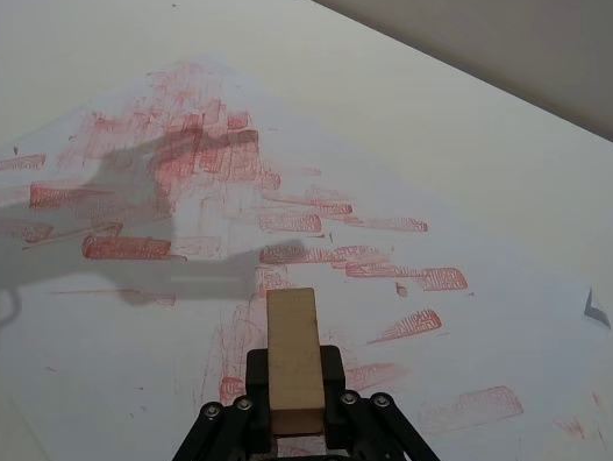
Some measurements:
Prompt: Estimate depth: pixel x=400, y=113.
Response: Approximately 291 mm

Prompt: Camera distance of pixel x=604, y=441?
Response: Approximately 183 mm

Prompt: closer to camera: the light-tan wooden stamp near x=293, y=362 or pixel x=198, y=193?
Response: The light-tan wooden stamp near x=293, y=362

